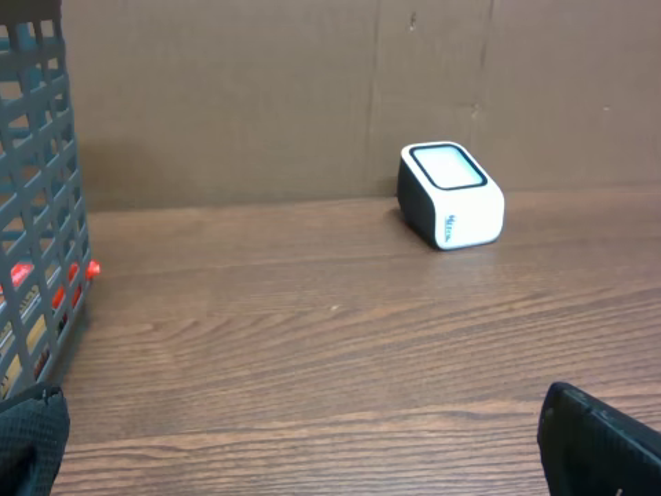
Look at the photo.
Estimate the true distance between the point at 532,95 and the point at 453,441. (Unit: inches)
19.9 in.
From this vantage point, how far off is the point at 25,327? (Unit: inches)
9.3 in.
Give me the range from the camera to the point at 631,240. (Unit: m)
0.550 m.
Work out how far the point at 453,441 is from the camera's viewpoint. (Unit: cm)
29.3 cm.
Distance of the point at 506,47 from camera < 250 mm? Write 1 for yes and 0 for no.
0
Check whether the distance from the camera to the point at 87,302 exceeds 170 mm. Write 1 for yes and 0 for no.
1
